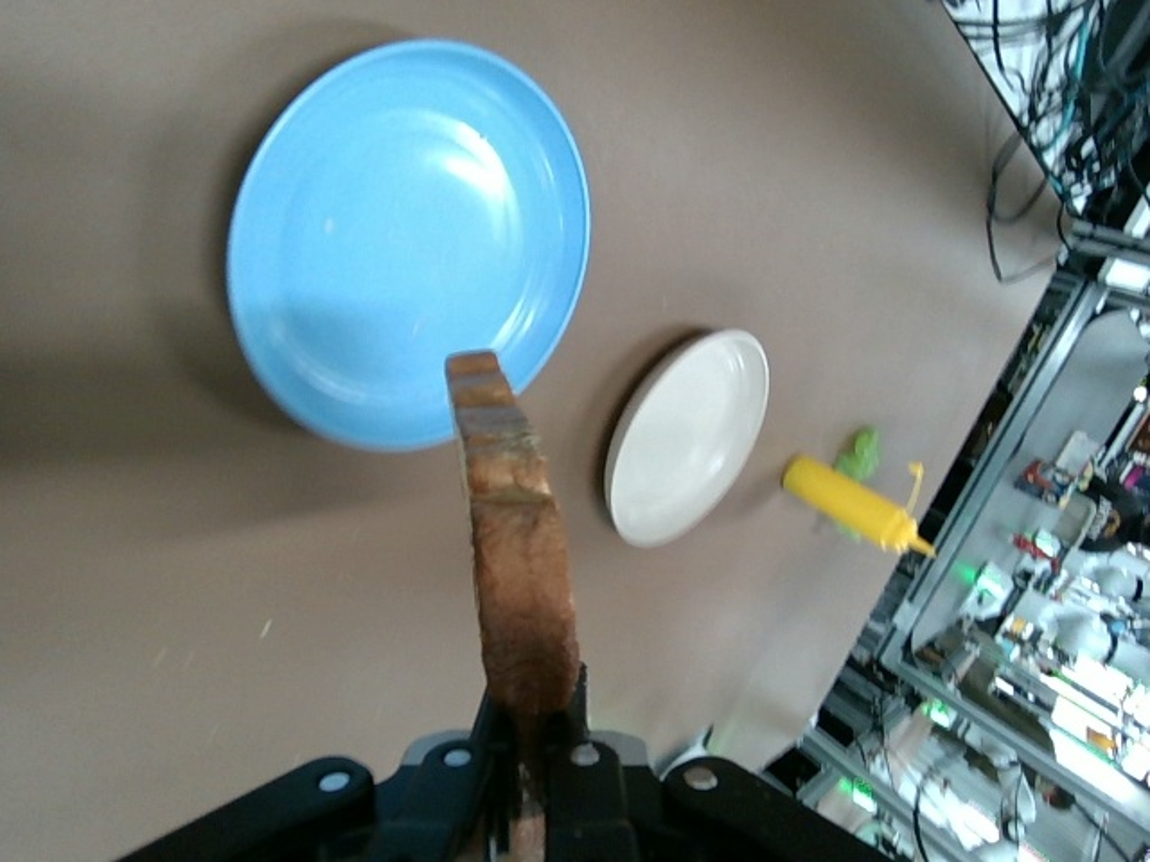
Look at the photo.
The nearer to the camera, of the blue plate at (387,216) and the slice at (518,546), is the slice.
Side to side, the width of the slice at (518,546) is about 0.017 metres.
